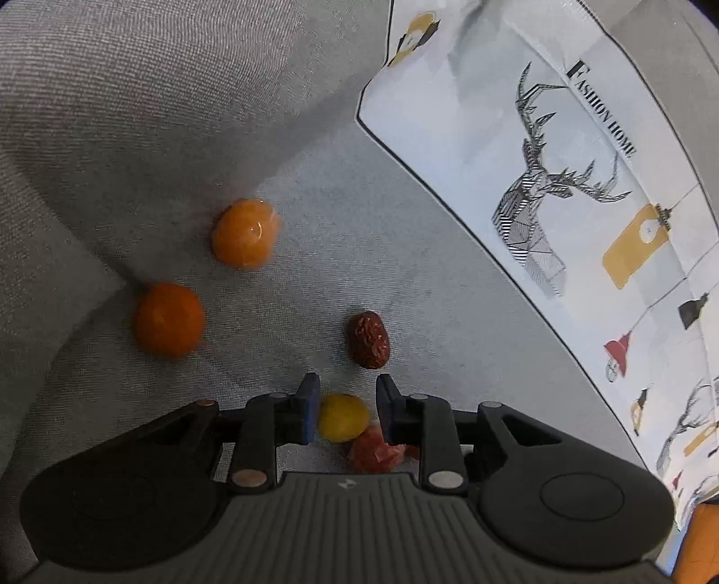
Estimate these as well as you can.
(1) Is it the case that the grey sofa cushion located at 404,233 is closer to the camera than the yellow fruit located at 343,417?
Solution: no
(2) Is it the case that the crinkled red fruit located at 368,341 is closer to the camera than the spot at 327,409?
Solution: no
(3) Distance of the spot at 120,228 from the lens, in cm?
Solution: 10.4
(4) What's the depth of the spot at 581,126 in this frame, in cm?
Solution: 26.0
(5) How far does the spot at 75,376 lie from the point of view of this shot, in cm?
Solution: 12.6
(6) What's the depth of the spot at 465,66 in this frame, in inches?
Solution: 10.6
